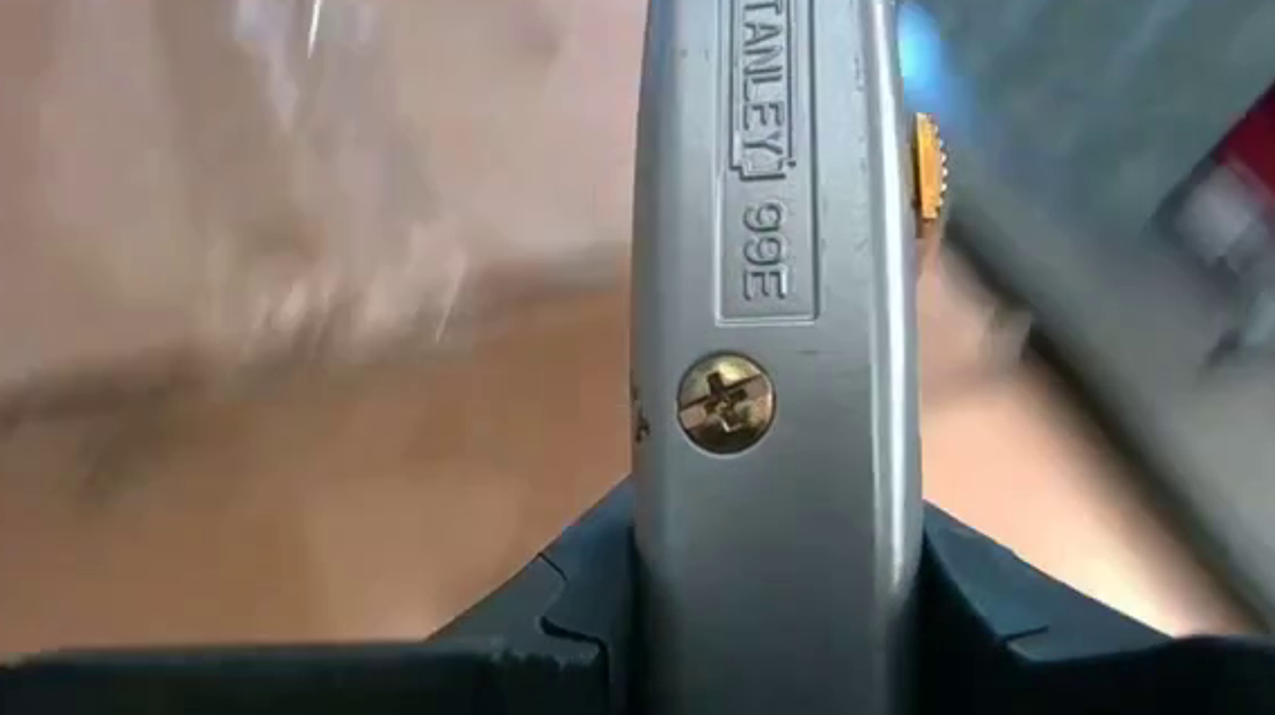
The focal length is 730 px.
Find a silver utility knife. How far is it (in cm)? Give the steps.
Position in the image: (774, 354)
Edge pixels: (633, 373), (916, 373)
Apparent size = 916 - 633 = 283 px
Physical size ≈ 2.9 cm
Distance from the camera = focal length * physical size / apparent size = 730 * 2.9 / 283 = 7.5 cm
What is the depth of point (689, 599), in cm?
7.1
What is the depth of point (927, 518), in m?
0.083
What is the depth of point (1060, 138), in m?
1.555
